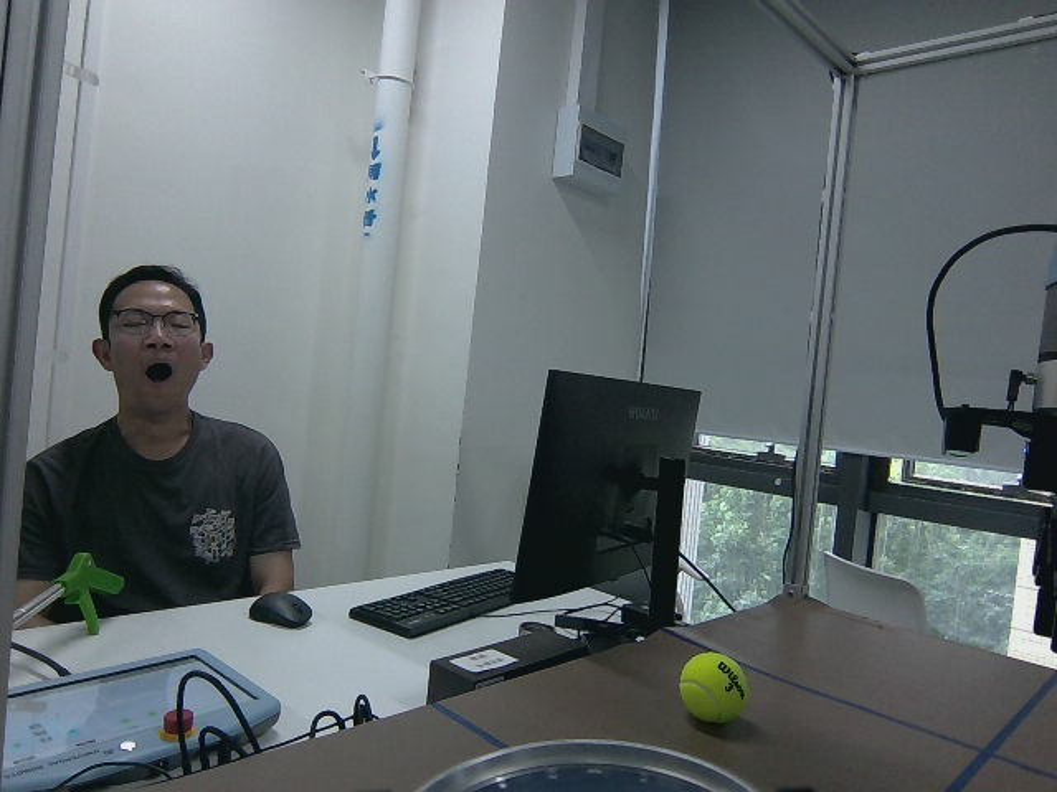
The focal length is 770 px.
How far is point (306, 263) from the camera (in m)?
2.50
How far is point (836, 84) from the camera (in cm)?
132.4
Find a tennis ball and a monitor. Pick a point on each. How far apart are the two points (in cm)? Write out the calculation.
Tennis ball: pixel (714, 685), depth: about 76.8 cm
Monitor: pixel (603, 512), depth: about 115.9 cm
Gap across the image: about 13.7 cm
Depth gap = 115.9 - 76.8 = 39.1 cm
Distance = sqrt(gap across the image^2 + depth gap^2) = sqrt(13.7^2 + 39.1^2) = 41.4 cm
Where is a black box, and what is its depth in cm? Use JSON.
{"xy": [464, 672], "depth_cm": 93.4}
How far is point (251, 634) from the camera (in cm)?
116.6
